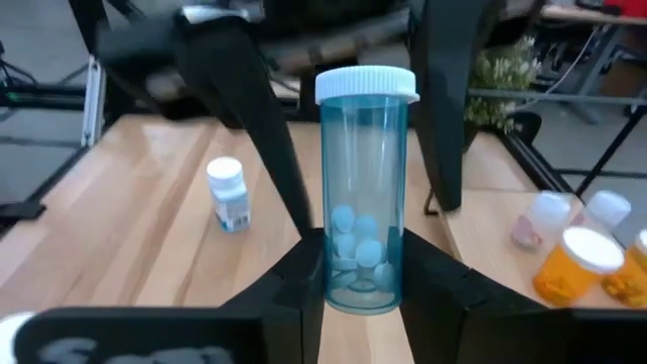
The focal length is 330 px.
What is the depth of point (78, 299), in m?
0.327
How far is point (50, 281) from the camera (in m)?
0.341
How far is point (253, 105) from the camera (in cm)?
12.0
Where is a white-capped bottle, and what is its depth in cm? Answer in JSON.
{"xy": [227, 187], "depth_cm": 36.9}
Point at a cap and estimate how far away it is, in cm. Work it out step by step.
Pixel: (608, 207)
Edges: (599, 221), (618, 194)
Span in the image = sqrt((618 - 599)^2 + (221 - 194)^2) = 33 px
Real span ≈ 3.3 cm
Distance = focal length * real span / span in the image = 330 * 3.3 / 33 = 33.0 cm
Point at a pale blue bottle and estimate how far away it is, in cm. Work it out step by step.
Pixel: (365, 95)
Edges: (366, 66), (366, 313)
Span in the image = 313 - 66 = 247 px
Real span ≈ 6.3 cm
Distance = focal length * real span / span in the image = 330 * 6.3 / 247 = 8.4 cm
